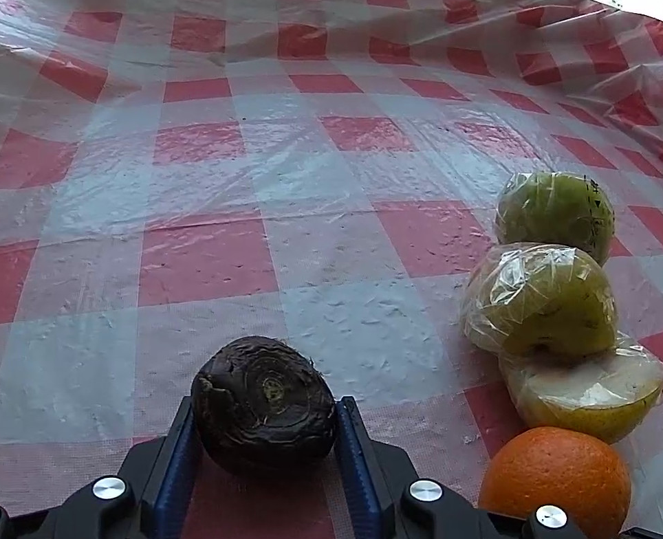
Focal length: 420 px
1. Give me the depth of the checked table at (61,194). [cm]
About 20.5 cm
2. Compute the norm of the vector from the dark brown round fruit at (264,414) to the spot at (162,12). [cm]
About 44.8 cm
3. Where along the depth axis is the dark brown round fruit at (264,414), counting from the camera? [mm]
About 103 mm
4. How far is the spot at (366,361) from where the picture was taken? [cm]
About 14.9 cm
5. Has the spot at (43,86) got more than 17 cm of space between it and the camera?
Yes
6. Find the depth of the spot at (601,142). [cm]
About 38.3 cm
